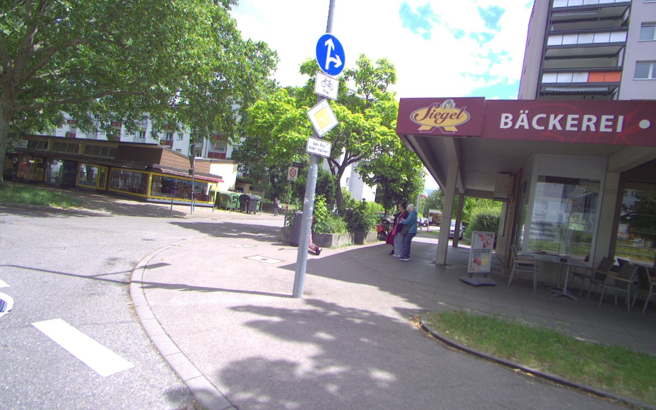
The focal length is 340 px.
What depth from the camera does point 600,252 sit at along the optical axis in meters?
8.15

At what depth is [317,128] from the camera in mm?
5046

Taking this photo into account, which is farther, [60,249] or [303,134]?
[303,134]

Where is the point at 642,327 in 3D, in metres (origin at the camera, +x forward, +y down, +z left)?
(5.84, 1.88, -5.42)

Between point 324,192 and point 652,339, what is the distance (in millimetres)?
8900

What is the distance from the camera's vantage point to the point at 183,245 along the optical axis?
934cm

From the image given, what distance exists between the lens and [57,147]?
2918cm

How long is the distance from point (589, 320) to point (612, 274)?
3.11 meters

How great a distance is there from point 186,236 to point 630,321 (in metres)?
11.6

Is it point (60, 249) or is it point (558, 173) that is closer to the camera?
point (60, 249)

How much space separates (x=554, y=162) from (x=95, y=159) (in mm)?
28249

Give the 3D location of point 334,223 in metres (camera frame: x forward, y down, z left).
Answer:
(11.37, 0.29, -0.17)

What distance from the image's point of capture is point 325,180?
11.5 metres

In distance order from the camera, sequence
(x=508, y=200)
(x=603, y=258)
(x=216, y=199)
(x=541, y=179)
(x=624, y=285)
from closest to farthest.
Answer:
1. (x=624, y=285)
2. (x=603, y=258)
3. (x=541, y=179)
4. (x=508, y=200)
5. (x=216, y=199)

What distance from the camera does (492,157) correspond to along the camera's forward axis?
9907 millimetres

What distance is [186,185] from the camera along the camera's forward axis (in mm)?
26066

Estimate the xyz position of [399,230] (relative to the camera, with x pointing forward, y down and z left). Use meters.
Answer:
(10.34, 0.48, -2.14)

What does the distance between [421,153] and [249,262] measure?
16.8 feet

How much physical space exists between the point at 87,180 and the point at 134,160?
555cm

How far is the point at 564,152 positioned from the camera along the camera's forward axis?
833 centimetres

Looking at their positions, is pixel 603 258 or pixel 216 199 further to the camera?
pixel 216 199

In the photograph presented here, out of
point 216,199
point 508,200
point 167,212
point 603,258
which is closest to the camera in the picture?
point 603,258

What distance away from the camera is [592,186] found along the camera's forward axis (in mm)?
9349
